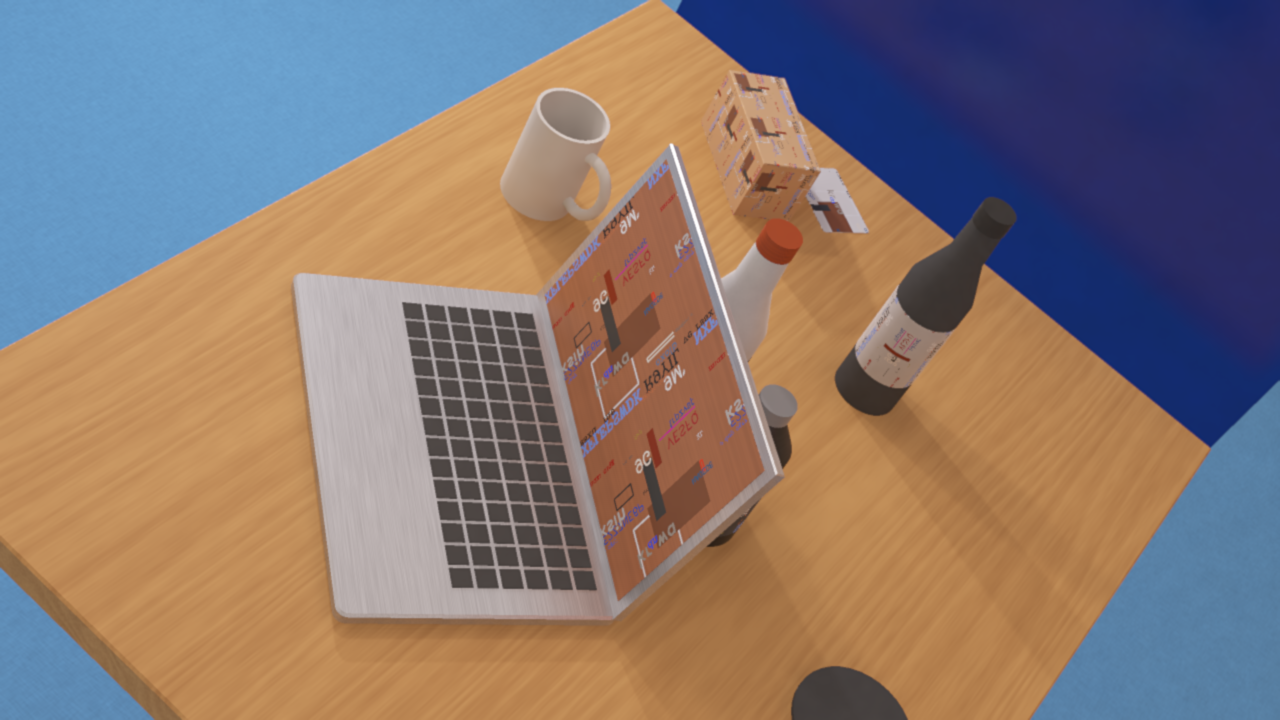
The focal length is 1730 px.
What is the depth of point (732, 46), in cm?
189.5
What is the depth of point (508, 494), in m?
1.28
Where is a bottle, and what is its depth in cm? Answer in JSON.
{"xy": [921, 314], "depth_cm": 142.0}
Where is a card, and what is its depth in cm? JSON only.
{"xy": [834, 204], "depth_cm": 168.1}
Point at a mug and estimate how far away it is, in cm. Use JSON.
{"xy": [557, 158], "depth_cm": 145.2}
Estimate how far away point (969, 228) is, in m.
1.38
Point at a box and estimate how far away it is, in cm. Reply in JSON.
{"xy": [759, 146], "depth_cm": 157.8}
